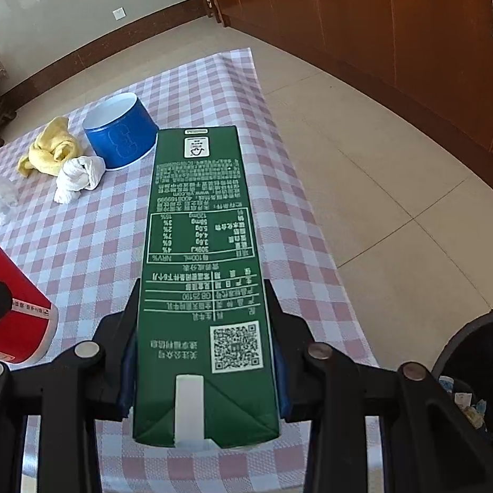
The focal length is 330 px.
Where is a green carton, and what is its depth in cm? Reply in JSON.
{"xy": [201, 332], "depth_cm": 8.6}
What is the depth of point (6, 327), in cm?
13.6
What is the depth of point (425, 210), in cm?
66.2
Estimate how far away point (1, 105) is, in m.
2.08
